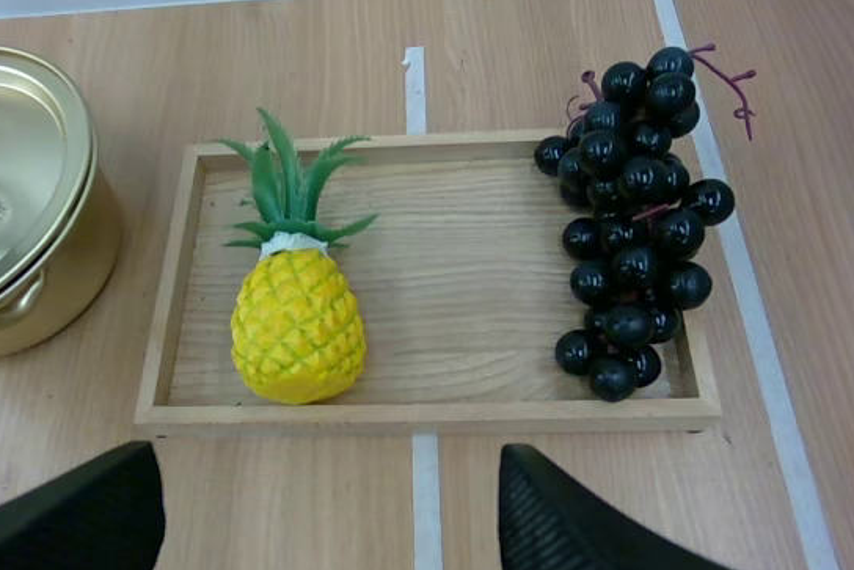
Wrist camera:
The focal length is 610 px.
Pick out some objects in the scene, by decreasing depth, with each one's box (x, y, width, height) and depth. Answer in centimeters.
1. wooden tray: [137, 130, 584, 307], 31.5 cm
2. black grape bunch: [534, 44, 221, 358], 26.2 cm
3. yellow toy pineapple: [221, 108, 156, 297], 24.6 cm

